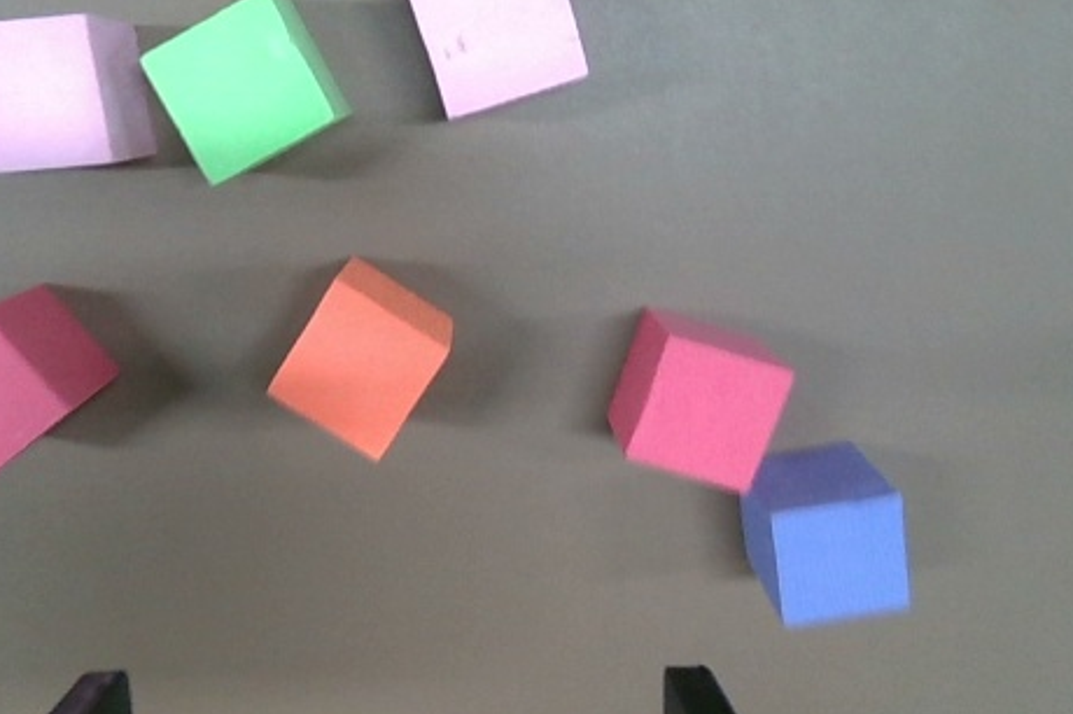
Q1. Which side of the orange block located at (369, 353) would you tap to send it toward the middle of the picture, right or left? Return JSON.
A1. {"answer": "left"}

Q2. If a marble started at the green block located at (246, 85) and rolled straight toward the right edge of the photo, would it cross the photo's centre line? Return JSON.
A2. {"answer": "yes"}

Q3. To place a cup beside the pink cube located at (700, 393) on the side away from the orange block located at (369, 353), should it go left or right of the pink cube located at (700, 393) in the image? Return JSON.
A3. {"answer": "right"}

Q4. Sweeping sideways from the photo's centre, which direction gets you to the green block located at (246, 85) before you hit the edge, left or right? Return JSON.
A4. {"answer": "left"}

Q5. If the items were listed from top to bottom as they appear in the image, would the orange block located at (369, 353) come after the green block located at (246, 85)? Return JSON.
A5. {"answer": "yes"}

